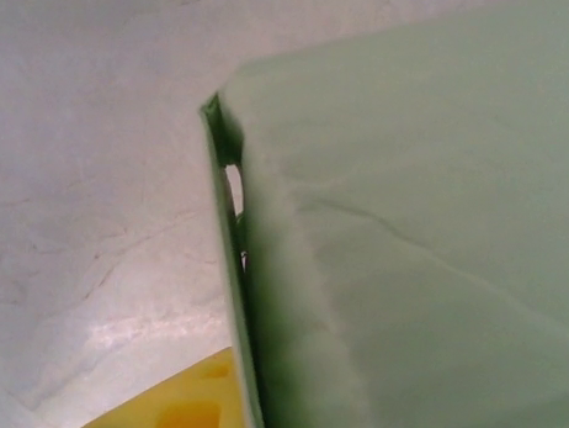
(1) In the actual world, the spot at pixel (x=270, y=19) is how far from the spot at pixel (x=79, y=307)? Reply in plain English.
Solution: 145mm or so.
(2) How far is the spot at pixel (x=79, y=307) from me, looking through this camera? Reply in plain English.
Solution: I'd estimate 206mm.
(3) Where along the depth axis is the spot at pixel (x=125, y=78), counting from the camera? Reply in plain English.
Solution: Its depth is about 185mm.
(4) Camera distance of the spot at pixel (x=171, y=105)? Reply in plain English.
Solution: Somewhere near 192mm.
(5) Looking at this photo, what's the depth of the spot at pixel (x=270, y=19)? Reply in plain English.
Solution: About 191mm.
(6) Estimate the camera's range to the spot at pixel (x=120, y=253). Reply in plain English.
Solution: 203mm or so.
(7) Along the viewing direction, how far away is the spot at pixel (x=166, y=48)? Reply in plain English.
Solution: Its depth is about 185mm.
